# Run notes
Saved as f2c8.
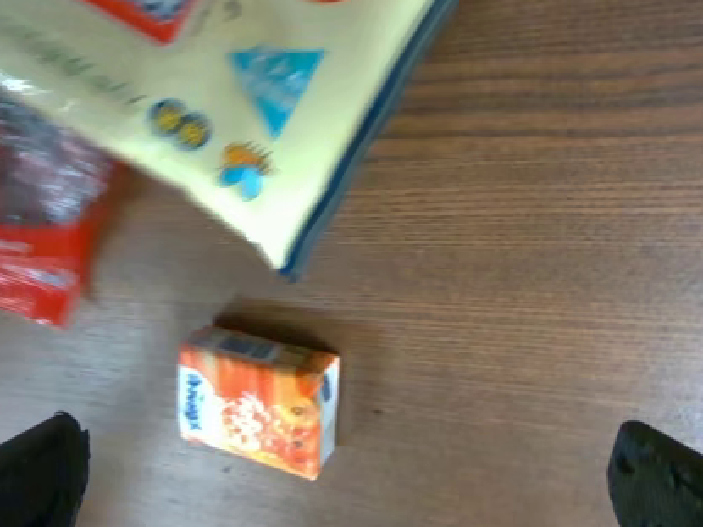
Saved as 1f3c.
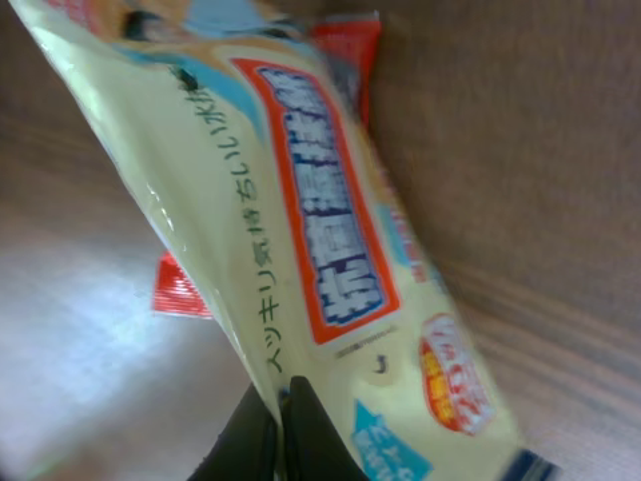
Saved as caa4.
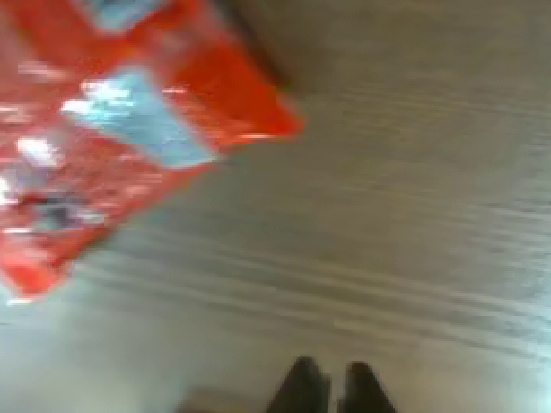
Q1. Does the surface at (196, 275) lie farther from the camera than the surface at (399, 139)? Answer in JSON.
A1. {"value": true}

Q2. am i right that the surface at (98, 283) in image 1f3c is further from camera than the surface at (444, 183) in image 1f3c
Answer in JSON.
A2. {"value": true}

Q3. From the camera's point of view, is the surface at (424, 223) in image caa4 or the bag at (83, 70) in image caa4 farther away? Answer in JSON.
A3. {"value": "surface at (424, 223) in image caa4"}

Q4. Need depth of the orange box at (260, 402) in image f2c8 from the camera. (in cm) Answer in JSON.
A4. {"value_cm": 24.3}

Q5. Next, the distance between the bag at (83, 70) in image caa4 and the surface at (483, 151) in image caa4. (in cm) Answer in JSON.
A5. {"value_cm": 13.5}

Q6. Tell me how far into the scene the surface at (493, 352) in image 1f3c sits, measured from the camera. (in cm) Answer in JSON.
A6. {"value_cm": 22.0}

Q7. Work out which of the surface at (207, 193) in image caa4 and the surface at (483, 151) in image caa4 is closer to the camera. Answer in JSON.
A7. {"value": "surface at (483, 151) in image caa4"}

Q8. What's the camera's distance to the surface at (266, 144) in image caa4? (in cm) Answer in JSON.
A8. {"value_cm": 22.0}

